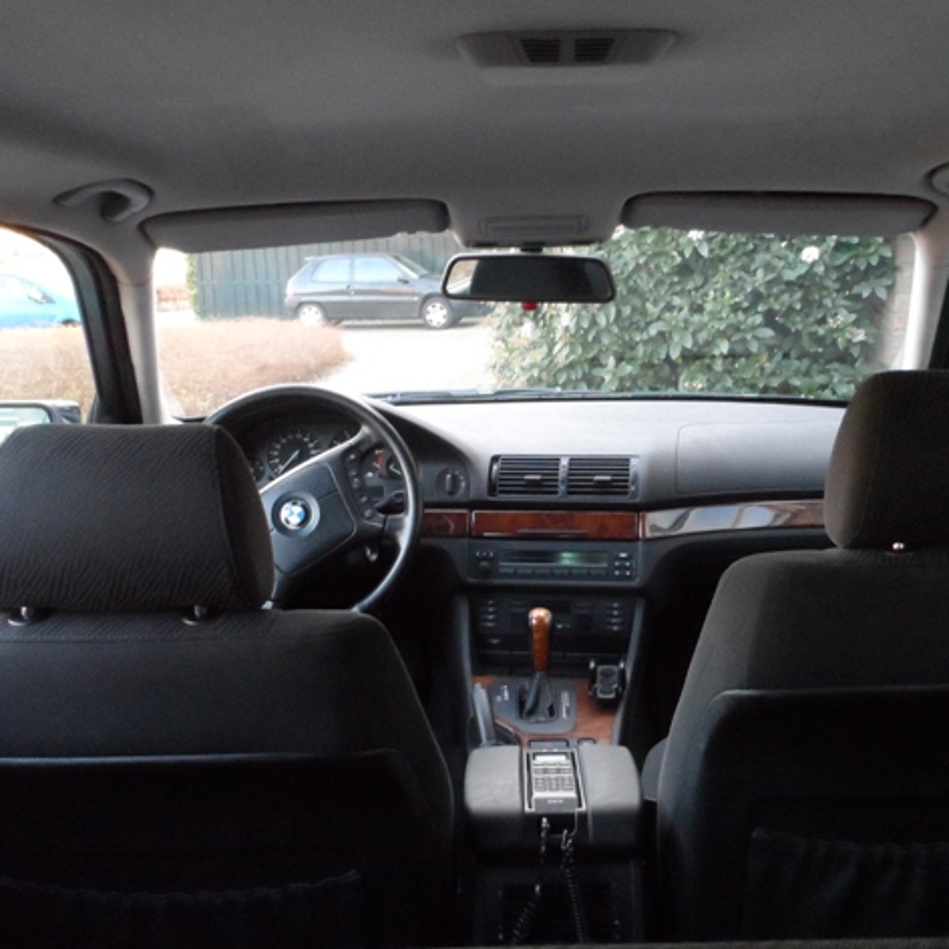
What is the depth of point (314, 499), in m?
1.75
